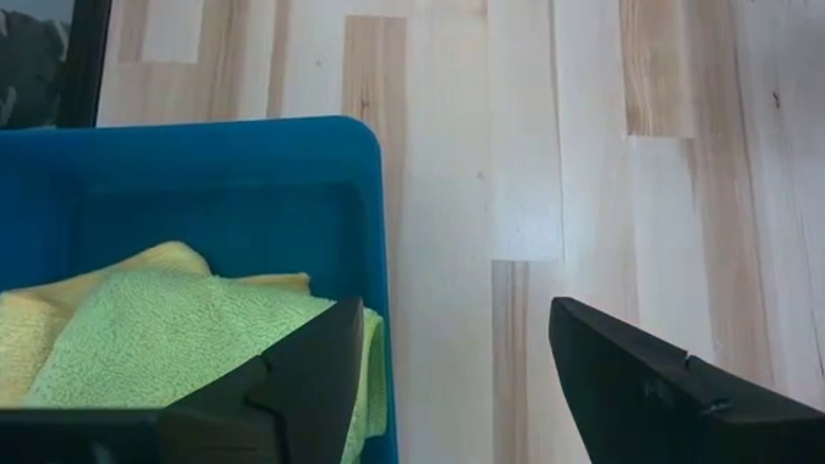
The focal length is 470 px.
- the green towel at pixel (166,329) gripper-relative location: 12.4 cm left, 6.1 cm down and 8.9 cm forward
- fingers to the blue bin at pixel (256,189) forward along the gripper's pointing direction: 16.4 cm
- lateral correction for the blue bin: 10.0 cm left
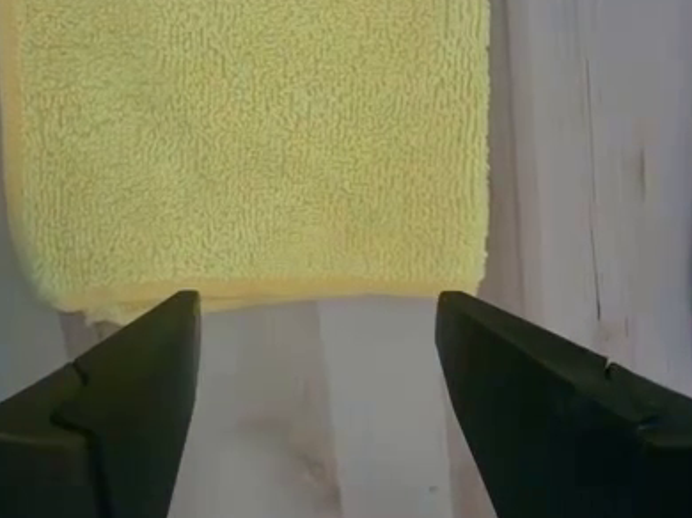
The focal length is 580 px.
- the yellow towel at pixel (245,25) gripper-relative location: 1.7 cm left, 4.7 cm up and 9.5 cm forward
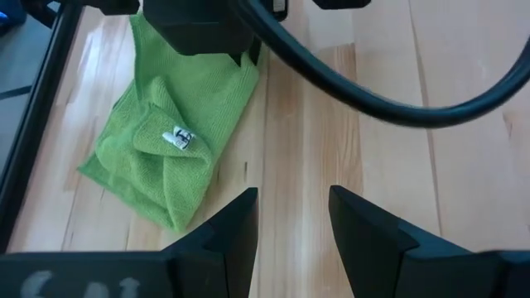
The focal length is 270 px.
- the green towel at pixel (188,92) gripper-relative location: 8.5 cm left, 2.2 cm up and 15.8 cm forward
